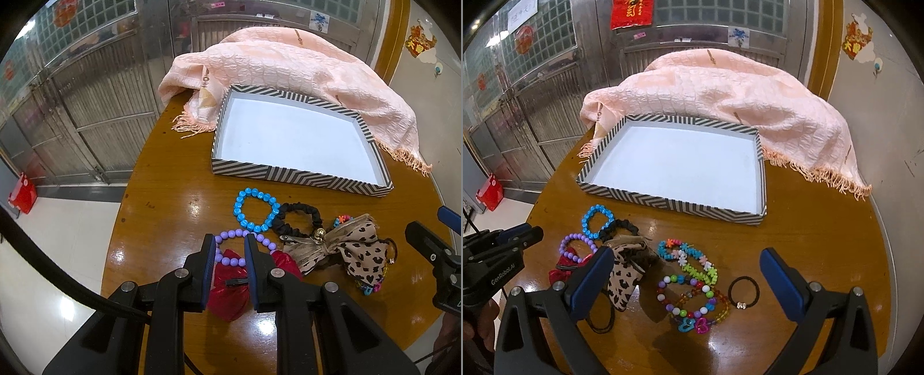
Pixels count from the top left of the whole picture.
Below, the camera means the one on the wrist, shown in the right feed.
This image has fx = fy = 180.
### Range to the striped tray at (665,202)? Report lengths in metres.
0.261 m from the camera.

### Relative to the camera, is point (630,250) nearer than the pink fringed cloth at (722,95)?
yes

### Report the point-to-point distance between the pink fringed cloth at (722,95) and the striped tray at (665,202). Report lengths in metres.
They're about 0.303 m apart.

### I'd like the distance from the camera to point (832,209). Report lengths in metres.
The camera is 0.276 m from point (832,209).

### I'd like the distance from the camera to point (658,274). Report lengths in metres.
Depth: 0.222 m.

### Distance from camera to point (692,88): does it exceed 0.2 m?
yes

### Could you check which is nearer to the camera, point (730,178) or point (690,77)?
It's point (730,178).

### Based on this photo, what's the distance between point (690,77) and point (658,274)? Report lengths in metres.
I get 0.480 m.

